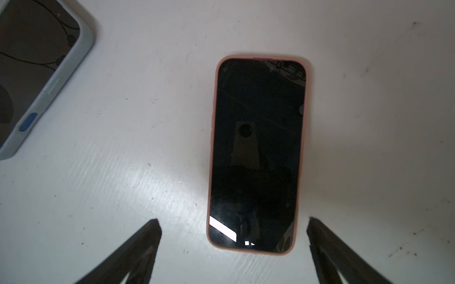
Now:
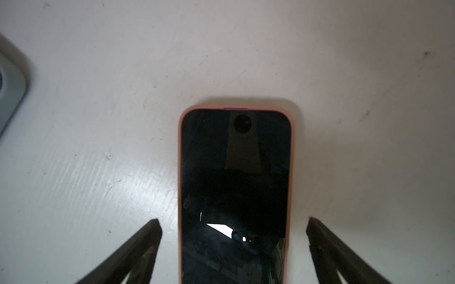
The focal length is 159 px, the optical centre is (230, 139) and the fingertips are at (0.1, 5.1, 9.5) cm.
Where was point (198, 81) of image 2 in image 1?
[231, 40]
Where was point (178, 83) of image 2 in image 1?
[215, 41]
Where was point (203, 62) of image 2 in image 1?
[236, 26]
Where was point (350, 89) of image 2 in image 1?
[352, 50]
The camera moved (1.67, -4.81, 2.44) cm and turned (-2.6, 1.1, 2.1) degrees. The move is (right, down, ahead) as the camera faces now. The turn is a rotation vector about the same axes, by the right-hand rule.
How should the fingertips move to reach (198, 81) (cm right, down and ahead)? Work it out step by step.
In image 1: (231, 40)
Lens distortion: small, but non-square pixels can throw off triangulation
Depth ≈ 10.9 cm
Right of the camera ≈ -2.2 cm
Down from the camera ≈ -3.7 cm
Offset = (right, down, depth) − fingertips = (-2.2, -3.7, 10.9) − (0.1, 5.1, 9.5) = (-2.3, -8.8, 1.4) cm
Between the fingers? no
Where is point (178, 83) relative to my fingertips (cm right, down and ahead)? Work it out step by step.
In image 1: (215, 41)
Lens distortion: small, but non-square pixels can throw off triangulation
Depth ≈ 10.9 cm
Right of the camera ≈ -3.6 cm
Down from the camera ≈ -3.6 cm
Offset = (right, down, depth) − fingertips = (-3.6, -3.6, 10.9) − (0.1, 5.1, 9.5) = (-3.7, -8.7, 1.4) cm
Between the fingers? no
